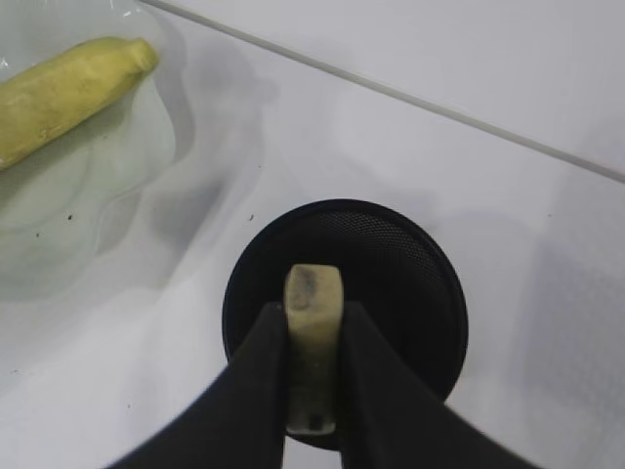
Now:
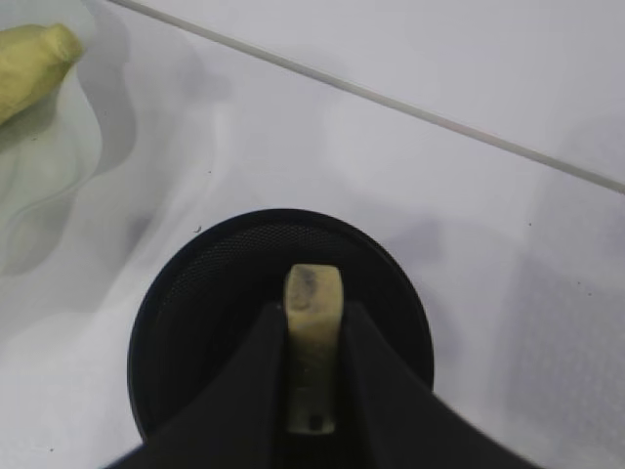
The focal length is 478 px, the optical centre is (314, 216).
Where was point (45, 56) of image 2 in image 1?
[127, 66]
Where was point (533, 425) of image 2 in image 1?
[550, 394]
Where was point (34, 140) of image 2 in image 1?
[106, 137]
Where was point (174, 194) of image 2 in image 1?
[229, 187]
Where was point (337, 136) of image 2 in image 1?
[374, 135]
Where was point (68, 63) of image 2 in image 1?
[147, 72]
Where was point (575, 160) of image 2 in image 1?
[593, 158]
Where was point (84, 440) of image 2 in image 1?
[157, 398]
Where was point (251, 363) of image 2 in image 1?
on the gripper
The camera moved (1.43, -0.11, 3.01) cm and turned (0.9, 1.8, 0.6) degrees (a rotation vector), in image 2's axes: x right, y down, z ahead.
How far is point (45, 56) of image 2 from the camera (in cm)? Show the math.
Match in image 1: (127, 66)
Lens distortion: small
With the camera's turn undone = (127, 66) rotated by (-0.9, -1.8, -0.6) degrees = (109, 74)
Parallax in x = 109 - 45 = 64 px
Pixels from centre = 109 - 314 = -205 px
Depth = (focal length × move right - pixels from centre × move ahead) / parallax = (478 × 1.43 - (-205) × 3.01) / 64 = (683.54 - (-617.05)) / 64 = 1300.59 / 64 = 20.3 cm
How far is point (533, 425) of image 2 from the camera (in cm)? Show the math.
Match in image 1: (550, 394)
Lens distortion: small
With the camera's turn undone = (550, 394) rotated by (-0.9, -1.8, -0.6) degrees = (535, 397)
Parallax in y = 397 - 425 = -28 px
Pixels from centre = 397 - 216 = 181 px
Depth = (focal length × move down - pixels from centre × move ahead) / parallax = (478 × (-0.11) - 181 × 3.01) / (-28) = (-52.58 - 544.81) / (-28) = -597.39 / (-28) = 21.3 cm
